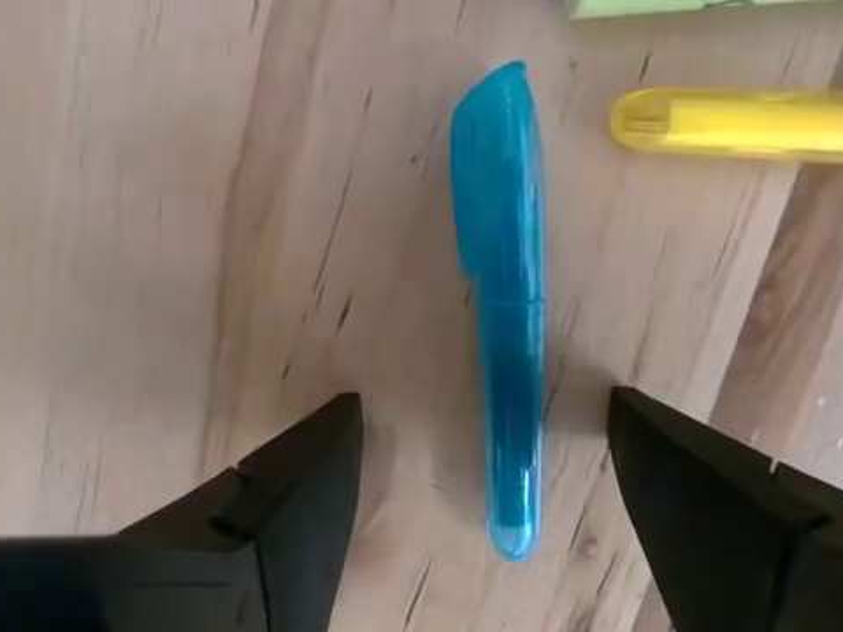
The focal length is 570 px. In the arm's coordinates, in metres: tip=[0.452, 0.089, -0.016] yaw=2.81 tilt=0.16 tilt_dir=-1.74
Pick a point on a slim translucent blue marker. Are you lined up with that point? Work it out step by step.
Slim translucent blue marker: at (503, 301)
Going straight down, the gripper lands at: (495, 416)
Offset right in the image ≈ 0.000 m
Offset up in the image ≈ 0.024 m
Image right, in the arm's axes = (cos(yaw), sin(yaw)) = (cos(2.81), sin(2.81)) = (-0.946, 0.326)
Image up, in the arm's axes = (-sin(yaw), cos(yaw)) = (-0.326, -0.946)
Move = offset right * image right + offset up * image up = 0.000 * (-0.946, 0.326) + 0.024 * (-0.326, -0.946) = (-0.008, -0.023) m
Target = tip + move = (0.452, 0.089) + (-0.008, -0.023) = (0.444, 0.066) m
Distance to move = sqrt((-0.008)^2 + (-0.023)^2) = 0.024 m
Lined up (within 0.02 m)? 0.024 >= 0.02, so no
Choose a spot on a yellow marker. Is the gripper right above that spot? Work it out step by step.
Yellow marker: at (796, 129)
Going straight down, the gripper lands at: (495, 416)
Offset right in the image ≈ 0.044 m
Offset up in the image ≈ 0.051 m
Image right, in the arm's axes = (cos(yaw), sin(yaw)) = (cos(2.81), sin(2.81)) = (-0.946, 0.326)
Image up, in the arm's axes = (-sin(yaw), cos(yaw)) = (-0.326, -0.946)
Move = offset right * image right + offset up * image up = 0.044 * (-0.946, 0.326) + 0.051 * (-0.326, -0.946) = (-0.058, -0.034) m
Target = tip + move = (0.452, 0.089) + (-0.058, -0.034) = (0.394, 0.055) m
Distance to move = sqrt((-0.058)^2 + (-0.034)^2) = 0.067 m
Lined up (within 0.02 m)? 0.067 >= 0.02, so no
